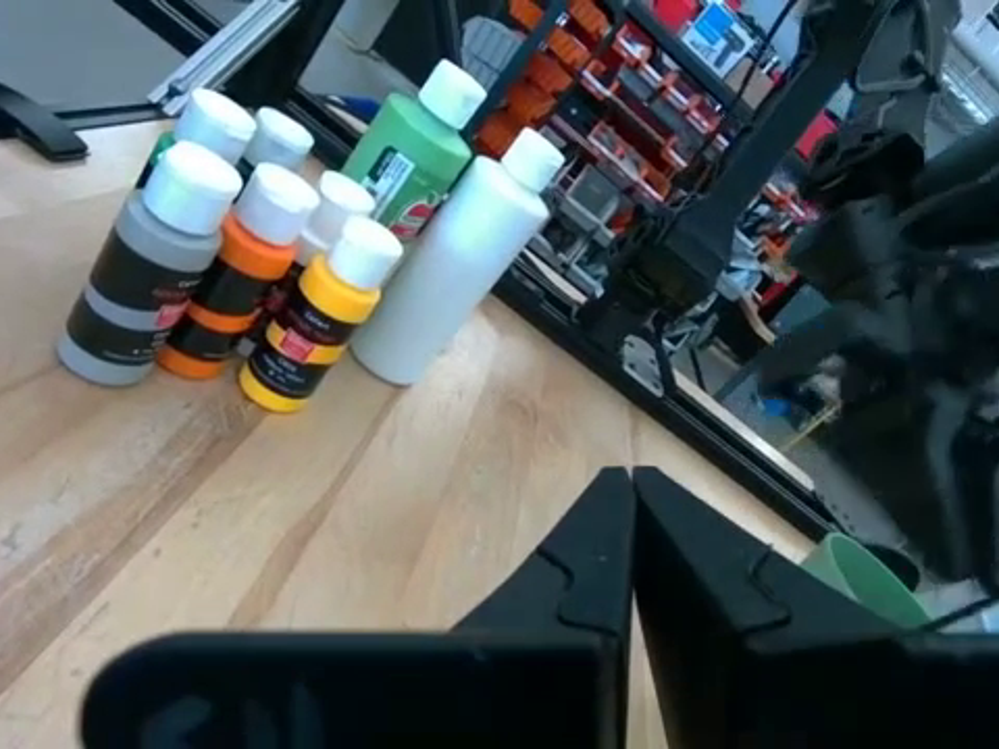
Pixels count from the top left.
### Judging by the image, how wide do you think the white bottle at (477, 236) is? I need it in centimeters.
The white bottle at (477, 236) measures 4.7 cm across.

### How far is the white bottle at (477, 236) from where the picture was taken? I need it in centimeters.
From the lens, the white bottle at (477, 236) is about 35.8 cm away.

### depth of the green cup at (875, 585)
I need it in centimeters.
The estimated depth of the green cup at (875, 585) from the camera is 35.2 cm.

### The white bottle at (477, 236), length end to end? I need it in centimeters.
Measured end to end, the white bottle at (477, 236) is approximately 16.1 cm.

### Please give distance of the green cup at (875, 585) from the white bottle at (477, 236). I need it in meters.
The straight-line distance between the green cup at (875, 585) and the white bottle at (477, 236) is 0.277 m.

